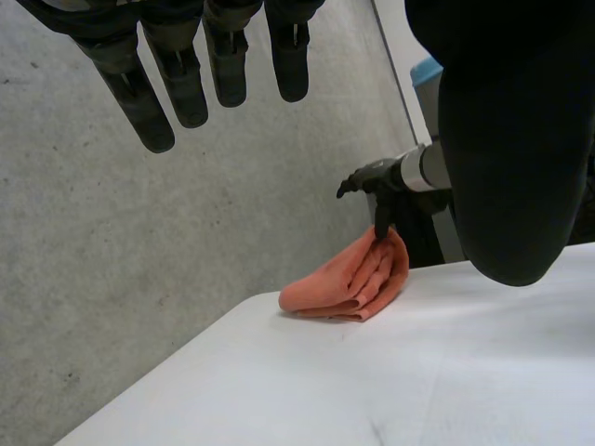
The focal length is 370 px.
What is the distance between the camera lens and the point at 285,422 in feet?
1.30

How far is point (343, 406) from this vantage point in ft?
1.28

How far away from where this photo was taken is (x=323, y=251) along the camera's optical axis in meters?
1.30

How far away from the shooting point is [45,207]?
1.996ft

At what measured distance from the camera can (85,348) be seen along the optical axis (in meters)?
0.61

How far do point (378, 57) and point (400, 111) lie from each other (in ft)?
1.24

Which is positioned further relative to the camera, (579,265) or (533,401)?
(579,265)

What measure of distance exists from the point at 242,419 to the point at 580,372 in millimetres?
349

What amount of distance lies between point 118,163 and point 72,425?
470 mm

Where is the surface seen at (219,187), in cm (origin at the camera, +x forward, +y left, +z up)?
(95.0, 20.4, 10.2)

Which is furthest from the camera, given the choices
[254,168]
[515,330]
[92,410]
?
[254,168]

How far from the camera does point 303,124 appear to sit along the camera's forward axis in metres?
1.38

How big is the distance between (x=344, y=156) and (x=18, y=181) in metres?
1.24

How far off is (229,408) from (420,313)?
0.959 ft

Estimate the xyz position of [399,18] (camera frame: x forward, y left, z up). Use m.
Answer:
(2.366, -0.659, 1.362)

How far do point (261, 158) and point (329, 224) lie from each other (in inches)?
15.65

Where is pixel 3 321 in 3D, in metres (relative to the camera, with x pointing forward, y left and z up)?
(0.532, 0.434, -0.140)

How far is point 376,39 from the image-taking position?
7.830ft

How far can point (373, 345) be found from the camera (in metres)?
0.49

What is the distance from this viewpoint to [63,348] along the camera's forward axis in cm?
58.7

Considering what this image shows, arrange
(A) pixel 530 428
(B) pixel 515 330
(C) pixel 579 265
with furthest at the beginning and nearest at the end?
(C) pixel 579 265
(B) pixel 515 330
(A) pixel 530 428

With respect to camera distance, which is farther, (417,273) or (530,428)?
(417,273)

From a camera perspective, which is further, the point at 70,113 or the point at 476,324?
the point at 70,113
